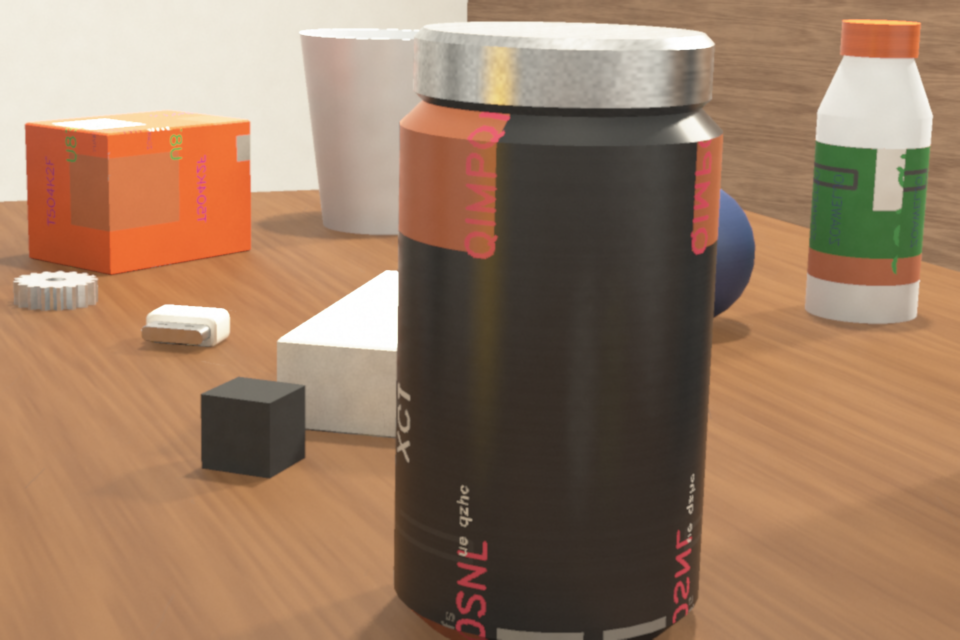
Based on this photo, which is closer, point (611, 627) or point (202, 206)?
point (611, 627)

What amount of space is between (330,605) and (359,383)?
13.4 cm

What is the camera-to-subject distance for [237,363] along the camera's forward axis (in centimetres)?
60.3

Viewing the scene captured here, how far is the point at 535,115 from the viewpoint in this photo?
1.111 ft

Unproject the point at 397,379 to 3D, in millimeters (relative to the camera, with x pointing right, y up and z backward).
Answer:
(-18, -13, -374)

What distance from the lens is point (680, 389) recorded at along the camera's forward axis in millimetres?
357

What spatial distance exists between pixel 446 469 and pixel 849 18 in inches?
162.27

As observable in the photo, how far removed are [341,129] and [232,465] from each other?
15.35 inches

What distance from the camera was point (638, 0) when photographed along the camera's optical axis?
4758mm

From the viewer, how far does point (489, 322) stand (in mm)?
346

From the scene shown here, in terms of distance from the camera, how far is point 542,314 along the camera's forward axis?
342 millimetres

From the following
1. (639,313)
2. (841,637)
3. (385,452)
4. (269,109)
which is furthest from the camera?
(269,109)

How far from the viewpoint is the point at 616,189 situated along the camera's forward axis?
338 millimetres

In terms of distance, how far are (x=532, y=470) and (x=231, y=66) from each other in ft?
14.426

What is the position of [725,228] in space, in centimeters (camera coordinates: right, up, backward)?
(9.1, 3.4, -65.0)

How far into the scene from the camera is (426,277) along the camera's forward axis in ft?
1.162

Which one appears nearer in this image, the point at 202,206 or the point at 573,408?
the point at 573,408

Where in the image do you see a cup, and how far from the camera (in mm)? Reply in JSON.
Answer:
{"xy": [358, 122], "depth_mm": 844}

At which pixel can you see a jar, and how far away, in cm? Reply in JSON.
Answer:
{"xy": [554, 328], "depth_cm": 34.3}
